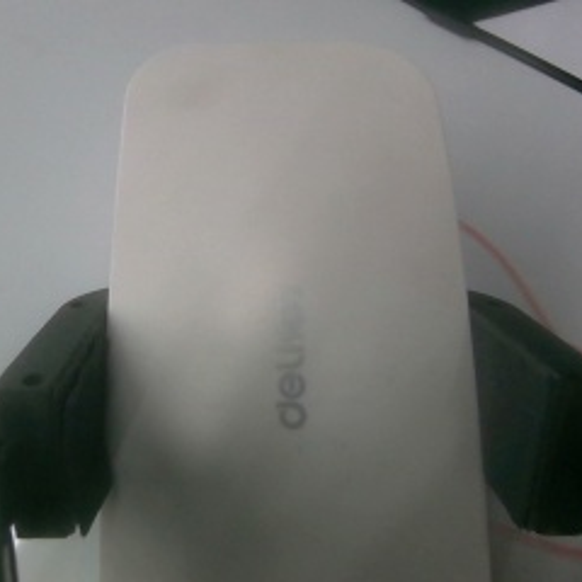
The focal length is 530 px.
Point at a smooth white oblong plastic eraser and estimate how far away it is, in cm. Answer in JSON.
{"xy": [297, 437], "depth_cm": 7.8}
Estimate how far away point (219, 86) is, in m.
0.096
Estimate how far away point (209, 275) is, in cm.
8.5
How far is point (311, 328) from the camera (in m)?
0.082
